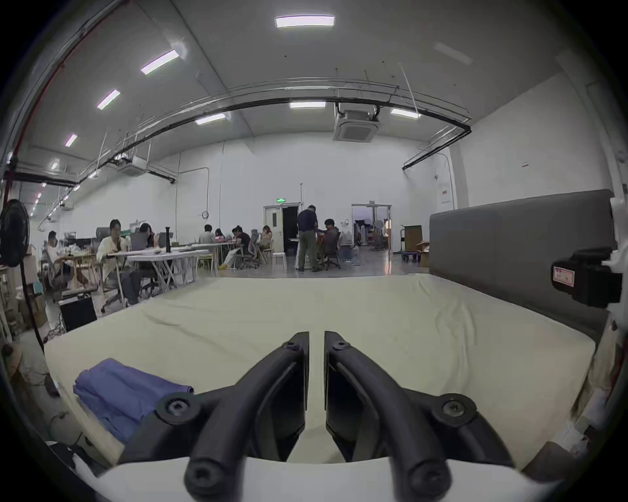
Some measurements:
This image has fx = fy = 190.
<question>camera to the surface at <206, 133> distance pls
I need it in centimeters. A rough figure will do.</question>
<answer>roughly 581 cm</answer>
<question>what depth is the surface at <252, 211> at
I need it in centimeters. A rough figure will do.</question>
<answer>roughly 712 cm</answer>
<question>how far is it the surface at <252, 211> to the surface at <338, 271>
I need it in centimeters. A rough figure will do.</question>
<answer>roughly 462 cm</answer>
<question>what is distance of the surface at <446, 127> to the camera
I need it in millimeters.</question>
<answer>roughly 4959 mm</answer>
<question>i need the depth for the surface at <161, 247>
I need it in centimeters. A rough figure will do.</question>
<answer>roughly 198 cm</answer>
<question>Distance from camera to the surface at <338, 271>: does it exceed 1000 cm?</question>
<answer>no</answer>
